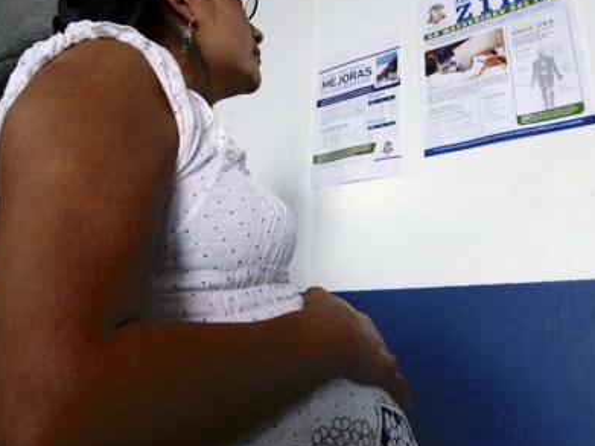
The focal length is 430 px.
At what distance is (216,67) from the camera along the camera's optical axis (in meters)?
0.66

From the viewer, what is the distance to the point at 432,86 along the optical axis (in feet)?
3.39

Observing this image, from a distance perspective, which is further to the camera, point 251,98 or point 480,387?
point 251,98

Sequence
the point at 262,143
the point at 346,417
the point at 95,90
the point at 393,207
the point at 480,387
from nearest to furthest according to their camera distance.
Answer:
1. the point at 95,90
2. the point at 346,417
3. the point at 480,387
4. the point at 393,207
5. the point at 262,143

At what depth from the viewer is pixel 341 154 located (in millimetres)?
1166

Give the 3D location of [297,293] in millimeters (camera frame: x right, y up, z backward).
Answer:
(1, -92, -579)

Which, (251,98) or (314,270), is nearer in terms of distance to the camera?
(314,270)

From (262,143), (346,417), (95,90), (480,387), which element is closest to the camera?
(95,90)

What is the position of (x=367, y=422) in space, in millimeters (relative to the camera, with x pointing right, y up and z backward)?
(76, -212, -471)

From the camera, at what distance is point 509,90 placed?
91 cm

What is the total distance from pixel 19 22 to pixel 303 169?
6.44 ft

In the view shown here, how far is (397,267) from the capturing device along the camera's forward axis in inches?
39.6

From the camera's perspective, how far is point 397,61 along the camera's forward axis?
1118 mm

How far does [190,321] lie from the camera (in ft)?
1.30

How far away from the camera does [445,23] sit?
3.43 feet

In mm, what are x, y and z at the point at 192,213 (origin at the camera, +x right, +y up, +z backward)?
(-101, 10, -423)

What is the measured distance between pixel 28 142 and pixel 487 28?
3.26 ft

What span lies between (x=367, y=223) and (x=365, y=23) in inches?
23.6

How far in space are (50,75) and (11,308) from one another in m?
0.21

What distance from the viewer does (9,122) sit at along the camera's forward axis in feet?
1.18

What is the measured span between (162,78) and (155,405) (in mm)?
295

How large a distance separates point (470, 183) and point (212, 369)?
30.7 inches
